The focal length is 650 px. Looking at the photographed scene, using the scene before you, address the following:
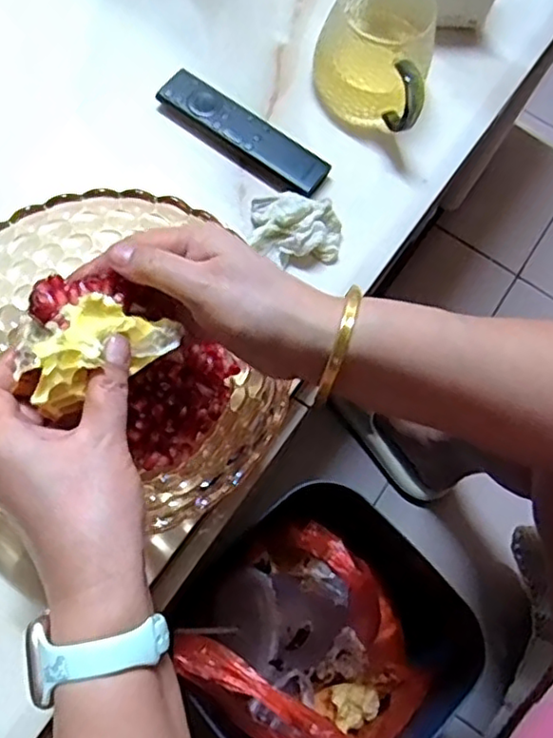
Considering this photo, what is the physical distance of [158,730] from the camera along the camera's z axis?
0.281 m

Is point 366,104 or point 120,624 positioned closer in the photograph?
point 120,624

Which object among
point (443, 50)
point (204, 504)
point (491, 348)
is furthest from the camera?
point (443, 50)

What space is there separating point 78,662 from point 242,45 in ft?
1.705

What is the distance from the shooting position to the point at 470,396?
1.136ft

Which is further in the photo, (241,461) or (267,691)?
(267,691)

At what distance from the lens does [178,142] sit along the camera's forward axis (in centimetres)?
55.1

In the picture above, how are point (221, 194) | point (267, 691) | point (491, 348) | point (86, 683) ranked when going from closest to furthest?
point (86, 683) < point (491, 348) < point (267, 691) < point (221, 194)

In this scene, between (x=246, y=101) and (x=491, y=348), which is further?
(x=246, y=101)

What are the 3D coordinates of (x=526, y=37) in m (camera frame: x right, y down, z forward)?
(0.235, -0.311, 0.617)

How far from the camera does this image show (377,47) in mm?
509

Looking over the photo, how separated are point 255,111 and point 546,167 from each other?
0.784 meters

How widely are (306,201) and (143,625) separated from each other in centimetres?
34.1

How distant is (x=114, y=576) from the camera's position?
0.943 feet

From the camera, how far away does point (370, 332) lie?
33.7 cm

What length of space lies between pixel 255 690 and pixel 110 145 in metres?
0.457

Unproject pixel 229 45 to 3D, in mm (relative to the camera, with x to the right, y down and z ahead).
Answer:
(-43, -291, 579)

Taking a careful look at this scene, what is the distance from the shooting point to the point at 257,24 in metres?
0.588

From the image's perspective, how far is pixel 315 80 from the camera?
1.853 feet

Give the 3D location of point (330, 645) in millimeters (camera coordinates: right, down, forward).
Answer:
(53, 277, 651)

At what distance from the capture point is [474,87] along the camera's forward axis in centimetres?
60.8

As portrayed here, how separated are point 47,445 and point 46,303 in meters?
0.076

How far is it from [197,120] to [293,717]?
47.7 cm
